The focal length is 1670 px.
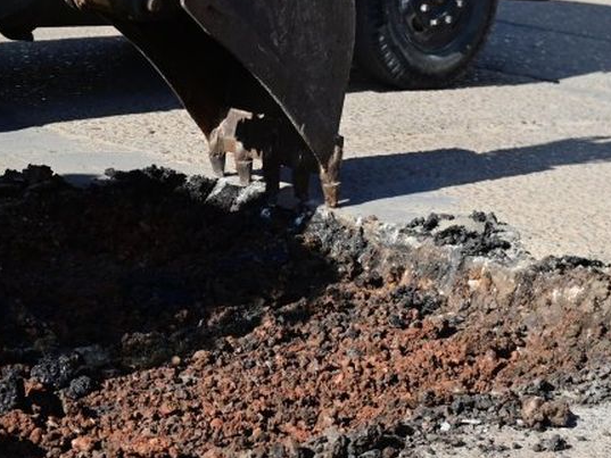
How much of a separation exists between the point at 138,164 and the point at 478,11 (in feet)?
10.9

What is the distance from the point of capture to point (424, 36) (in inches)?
387

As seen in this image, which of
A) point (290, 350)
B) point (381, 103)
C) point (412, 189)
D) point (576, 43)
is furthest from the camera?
point (576, 43)

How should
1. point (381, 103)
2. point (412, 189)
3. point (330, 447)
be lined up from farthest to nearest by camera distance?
point (381, 103) > point (412, 189) > point (330, 447)

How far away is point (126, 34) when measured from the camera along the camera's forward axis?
5.96 m

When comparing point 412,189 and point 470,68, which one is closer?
point 412,189

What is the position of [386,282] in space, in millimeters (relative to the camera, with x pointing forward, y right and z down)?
(5767, 277, 182)

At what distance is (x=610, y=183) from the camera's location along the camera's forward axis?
7415mm

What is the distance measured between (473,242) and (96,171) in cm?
203

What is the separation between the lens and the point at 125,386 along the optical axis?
4.64 metres

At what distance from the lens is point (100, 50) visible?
10656 mm

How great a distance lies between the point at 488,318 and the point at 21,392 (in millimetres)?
1685

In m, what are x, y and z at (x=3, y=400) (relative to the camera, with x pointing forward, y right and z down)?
(4.36, -0.78, 0.44)

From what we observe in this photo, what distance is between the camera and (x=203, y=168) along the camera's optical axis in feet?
24.5

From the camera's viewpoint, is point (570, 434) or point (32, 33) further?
point (32, 33)

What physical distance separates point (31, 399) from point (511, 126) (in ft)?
15.7

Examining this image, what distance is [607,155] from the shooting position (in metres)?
8.08

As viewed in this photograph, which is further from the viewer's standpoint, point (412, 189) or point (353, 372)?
point (412, 189)

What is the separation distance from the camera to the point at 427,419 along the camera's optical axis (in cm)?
452

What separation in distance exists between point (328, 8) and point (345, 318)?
1.27 m

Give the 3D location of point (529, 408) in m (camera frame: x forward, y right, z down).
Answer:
(4.57, 0.61, 0.48)

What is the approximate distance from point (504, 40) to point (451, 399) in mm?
7333

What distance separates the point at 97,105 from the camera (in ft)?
29.5
